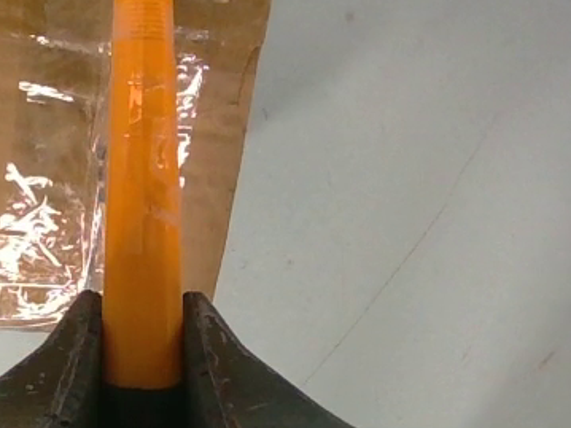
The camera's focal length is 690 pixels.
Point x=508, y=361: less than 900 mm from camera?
yes

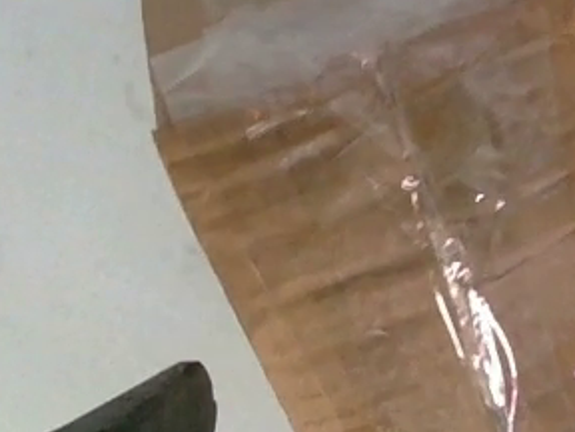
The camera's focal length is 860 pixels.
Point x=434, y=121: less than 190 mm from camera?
yes

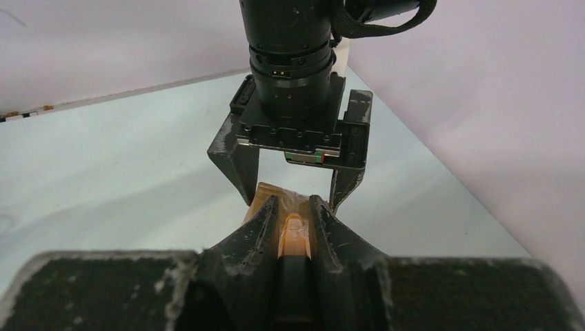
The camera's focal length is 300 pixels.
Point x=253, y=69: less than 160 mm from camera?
no

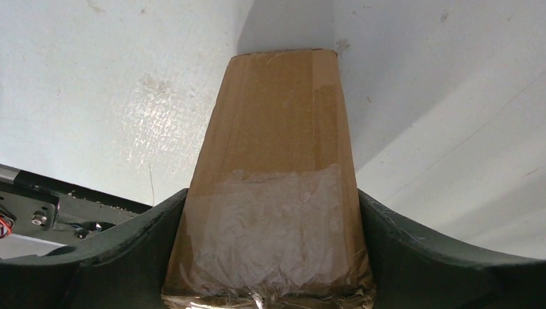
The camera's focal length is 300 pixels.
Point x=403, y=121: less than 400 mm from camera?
yes

